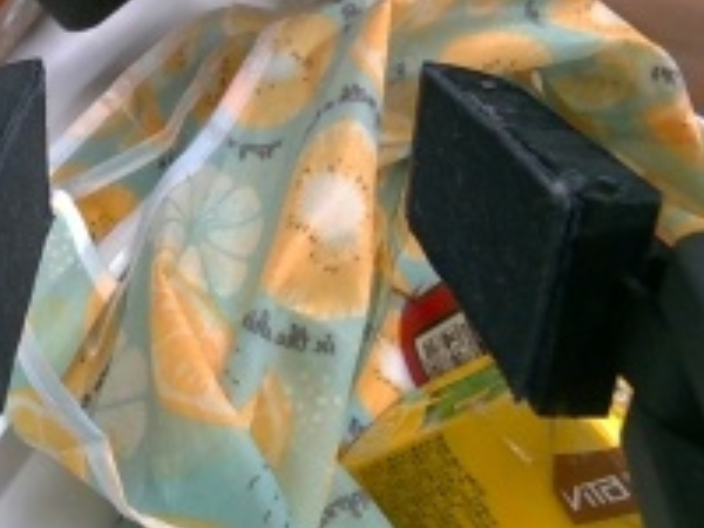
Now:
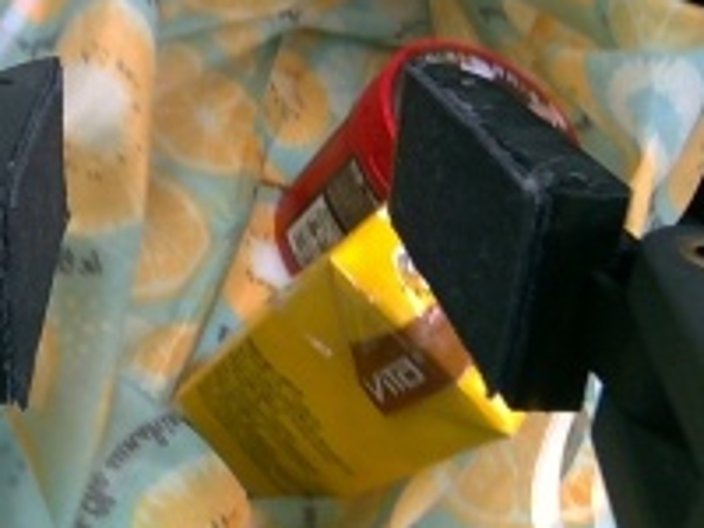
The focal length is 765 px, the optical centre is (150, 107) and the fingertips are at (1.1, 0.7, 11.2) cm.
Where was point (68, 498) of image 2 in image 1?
out of view
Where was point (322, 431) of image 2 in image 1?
out of view
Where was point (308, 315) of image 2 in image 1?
[515, 422]
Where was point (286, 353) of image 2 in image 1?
[478, 453]
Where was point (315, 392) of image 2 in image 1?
[499, 493]
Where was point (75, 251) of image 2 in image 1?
[310, 332]
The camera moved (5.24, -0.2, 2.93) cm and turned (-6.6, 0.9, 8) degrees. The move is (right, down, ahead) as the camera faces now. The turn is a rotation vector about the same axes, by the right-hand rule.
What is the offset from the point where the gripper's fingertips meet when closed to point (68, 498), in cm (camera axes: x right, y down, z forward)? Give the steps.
In image 1: out of view, so can't triangulate
Depth by eye: about 13.2 cm
Right of the camera = (x - centre x) * depth / focal length = (68 - 150) * 13.2 / 765 = -1.4 cm
Down from the camera = (y - centre y) * depth / focal length = (498 - 107) * 13.2 / 765 = 6.7 cm
From the fingertips = (right, down, depth) - fingertips = (-1.4, 6.7, 13.2) - (1.1, 0.7, 11.2) = (-2.5, 6.0, 2.0) cm
Between the fingers? no
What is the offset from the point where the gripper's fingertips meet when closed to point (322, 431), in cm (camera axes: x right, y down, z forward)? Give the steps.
In image 1: out of view, so can't triangulate
Depth by eye: about 15.5 cm
Right of the camera = (x - centre x) * depth / focal length = (322 - 150) * 15.5 / 765 = 3.5 cm
Down from the camera = (y - centre y) * depth / focal length = (431 - 107) * 15.5 / 765 = 6.6 cm
From the fingertips = (right, down, depth) - fingertips = (3.5, 6.6, 15.5) - (1.1, 0.7, 11.2) = (2.4, 5.9, 4.3) cm
Between the fingers? no
